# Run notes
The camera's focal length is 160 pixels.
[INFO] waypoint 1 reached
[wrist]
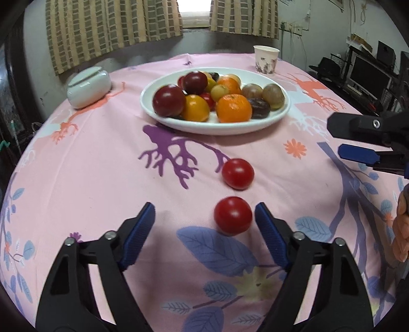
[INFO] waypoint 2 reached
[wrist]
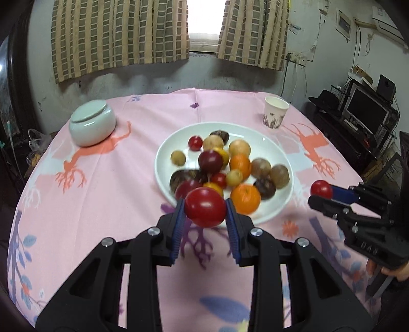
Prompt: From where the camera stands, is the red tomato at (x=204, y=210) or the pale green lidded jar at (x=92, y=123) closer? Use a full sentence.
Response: In the comparison between the red tomato at (x=204, y=210) and the pale green lidded jar at (x=92, y=123), the closer to the camera is the red tomato.

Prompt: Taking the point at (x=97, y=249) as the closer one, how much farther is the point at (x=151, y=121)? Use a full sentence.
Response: With the point at (x=97, y=249) set to zero depth, the point at (x=151, y=121) sits at 33.2 cm.

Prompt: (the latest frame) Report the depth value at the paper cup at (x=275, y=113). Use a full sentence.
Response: The image puts the paper cup at (x=275, y=113) at a depth of 36.8 cm.

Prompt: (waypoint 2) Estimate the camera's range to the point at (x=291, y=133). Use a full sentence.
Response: The point at (x=291, y=133) is at a depth of 40.7 cm.

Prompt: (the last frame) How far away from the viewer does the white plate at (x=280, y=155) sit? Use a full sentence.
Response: The z-distance from the camera to the white plate at (x=280, y=155) is 30.0 cm.

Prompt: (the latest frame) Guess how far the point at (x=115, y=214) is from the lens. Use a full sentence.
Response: The point at (x=115, y=214) appears at a camera distance of 21.1 cm.

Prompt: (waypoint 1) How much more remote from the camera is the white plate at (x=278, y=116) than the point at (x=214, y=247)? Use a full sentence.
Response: The range offset of the white plate at (x=278, y=116) beyond the point at (x=214, y=247) is 5.8 cm.

